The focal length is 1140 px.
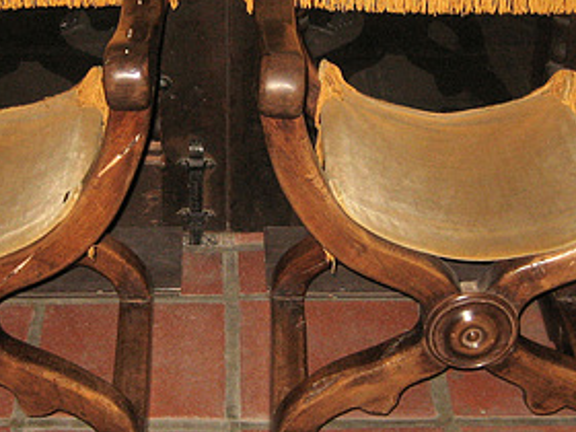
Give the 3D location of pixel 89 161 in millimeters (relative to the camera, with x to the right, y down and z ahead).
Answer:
(-350, -96, 1995)

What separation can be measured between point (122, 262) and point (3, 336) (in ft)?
1.45

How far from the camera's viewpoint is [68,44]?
255 centimetres

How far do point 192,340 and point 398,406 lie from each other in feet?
1.51

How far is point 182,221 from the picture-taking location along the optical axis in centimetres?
275

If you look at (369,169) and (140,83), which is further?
(369,169)

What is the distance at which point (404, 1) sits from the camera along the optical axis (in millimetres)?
2208

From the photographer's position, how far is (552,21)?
255 centimetres

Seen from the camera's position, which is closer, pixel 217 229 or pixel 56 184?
pixel 56 184

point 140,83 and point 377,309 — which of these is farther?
point 377,309

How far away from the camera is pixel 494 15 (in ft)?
8.49

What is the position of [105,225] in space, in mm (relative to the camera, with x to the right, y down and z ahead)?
(-299, 15, 1864)

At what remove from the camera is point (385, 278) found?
1.95 m

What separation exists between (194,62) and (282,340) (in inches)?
25.5

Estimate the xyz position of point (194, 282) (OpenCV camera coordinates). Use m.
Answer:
(-0.22, 0.15, 2.64)

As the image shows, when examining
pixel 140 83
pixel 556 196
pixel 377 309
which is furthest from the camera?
pixel 377 309

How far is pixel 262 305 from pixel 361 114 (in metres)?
0.58

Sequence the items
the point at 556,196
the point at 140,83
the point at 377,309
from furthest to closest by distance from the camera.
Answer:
the point at 377,309
the point at 556,196
the point at 140,83

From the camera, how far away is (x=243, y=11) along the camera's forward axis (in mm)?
2466

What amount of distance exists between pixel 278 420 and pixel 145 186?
30.8 inches

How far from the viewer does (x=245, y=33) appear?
8.19ft

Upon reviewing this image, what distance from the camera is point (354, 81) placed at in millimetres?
2639

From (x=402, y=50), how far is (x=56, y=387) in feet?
3.64
